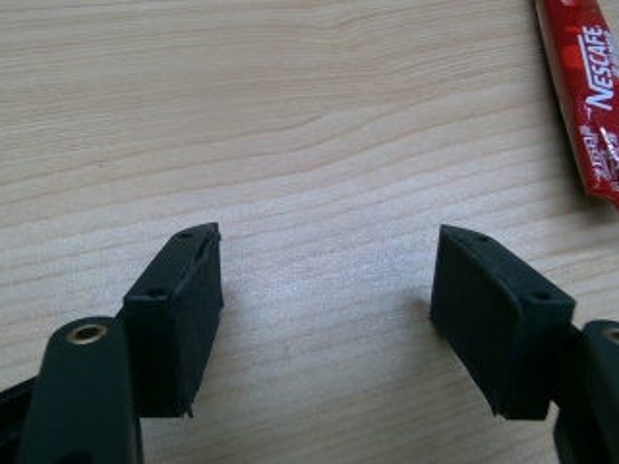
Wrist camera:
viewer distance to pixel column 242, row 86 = 149 mm
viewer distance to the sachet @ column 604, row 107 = 130 mm
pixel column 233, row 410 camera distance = 94 mm
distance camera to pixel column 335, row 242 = 118 mm
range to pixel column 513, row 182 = 133 mm
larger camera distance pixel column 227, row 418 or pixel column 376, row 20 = pixel column 376, row 20
